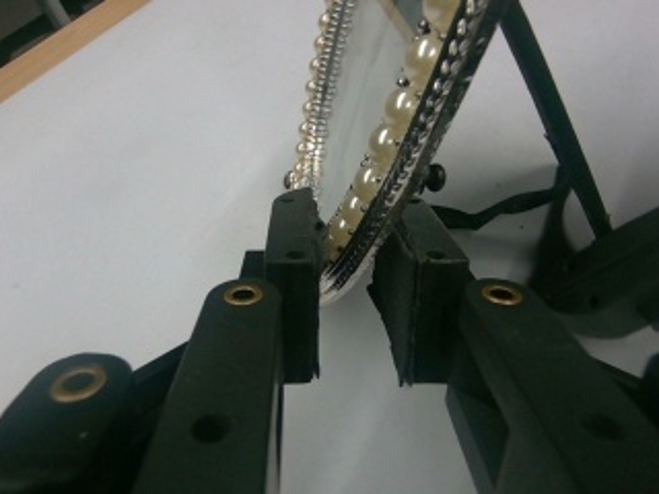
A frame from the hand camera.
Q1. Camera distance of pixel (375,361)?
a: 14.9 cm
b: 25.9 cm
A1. a

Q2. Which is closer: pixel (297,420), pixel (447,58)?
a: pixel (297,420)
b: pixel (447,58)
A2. b

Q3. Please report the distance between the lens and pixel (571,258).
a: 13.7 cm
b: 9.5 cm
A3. a

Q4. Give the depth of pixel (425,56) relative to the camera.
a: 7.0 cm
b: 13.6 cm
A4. a

